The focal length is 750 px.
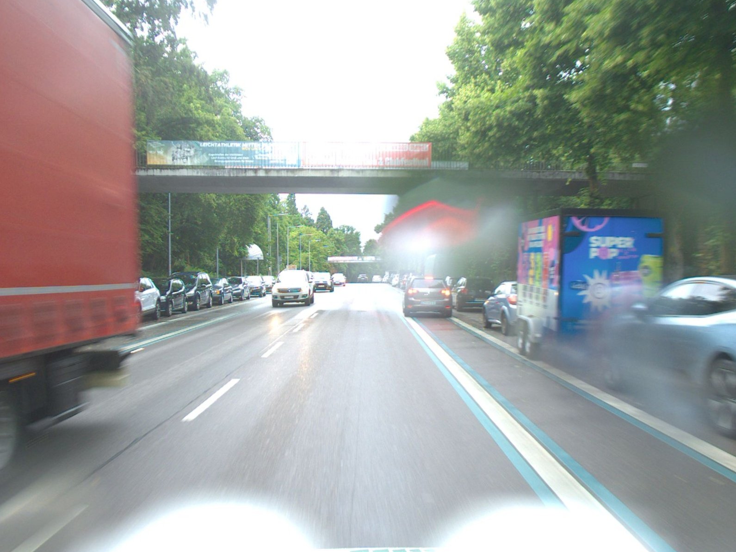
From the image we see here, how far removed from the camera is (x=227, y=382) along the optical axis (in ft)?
34.7

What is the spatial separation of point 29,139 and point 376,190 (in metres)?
25.5

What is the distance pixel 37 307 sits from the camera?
5.54 meters

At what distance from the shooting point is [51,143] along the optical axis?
595 cm

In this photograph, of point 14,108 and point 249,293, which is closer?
point 14,108

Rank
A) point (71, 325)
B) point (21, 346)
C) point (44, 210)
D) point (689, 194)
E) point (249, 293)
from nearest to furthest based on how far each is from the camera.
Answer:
point (21, 346) → point (44, 210) → point (71, 325) → point (689, 194) → point (249, 293)

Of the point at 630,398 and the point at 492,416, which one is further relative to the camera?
the point at 630,398

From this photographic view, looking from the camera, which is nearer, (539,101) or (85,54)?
(85,54)

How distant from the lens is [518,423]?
7773mm

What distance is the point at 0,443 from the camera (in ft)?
16.8

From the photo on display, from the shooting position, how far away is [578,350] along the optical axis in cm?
1270

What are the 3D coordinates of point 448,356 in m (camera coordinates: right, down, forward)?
(1.53, 1.44, 14.11)

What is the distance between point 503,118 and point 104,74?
1758cm

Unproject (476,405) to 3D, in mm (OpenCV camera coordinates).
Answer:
(1280, 1448, 8801)

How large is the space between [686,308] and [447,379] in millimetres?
3643

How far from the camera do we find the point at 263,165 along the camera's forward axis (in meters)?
29.0

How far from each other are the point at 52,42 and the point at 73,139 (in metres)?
0.78

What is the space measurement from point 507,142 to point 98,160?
62.3 feet

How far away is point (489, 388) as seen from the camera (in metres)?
10.3

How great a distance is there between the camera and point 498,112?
75.7 feet

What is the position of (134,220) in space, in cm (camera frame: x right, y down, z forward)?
(-250, -57, 801)

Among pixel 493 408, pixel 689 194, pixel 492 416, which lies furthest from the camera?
pixel 689 194

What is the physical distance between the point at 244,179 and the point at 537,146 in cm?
1160
